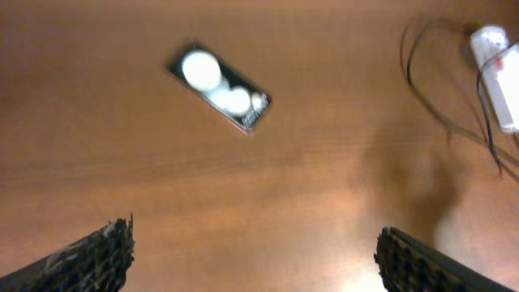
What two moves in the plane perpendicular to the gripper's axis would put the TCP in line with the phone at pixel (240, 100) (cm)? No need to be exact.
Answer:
left by 3, then down by 5
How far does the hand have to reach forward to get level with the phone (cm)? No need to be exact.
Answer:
34
